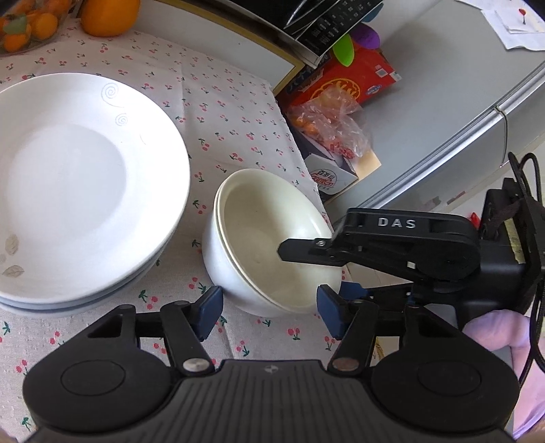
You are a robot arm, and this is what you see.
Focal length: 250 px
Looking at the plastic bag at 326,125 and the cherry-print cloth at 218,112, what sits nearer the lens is the cherry-print cloth.
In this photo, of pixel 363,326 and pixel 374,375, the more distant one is pixel 363,326.
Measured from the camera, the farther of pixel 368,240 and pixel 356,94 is pixel 356,94.
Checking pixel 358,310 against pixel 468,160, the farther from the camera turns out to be pixel 468,160.
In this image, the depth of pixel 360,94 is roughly 691 millimetres.
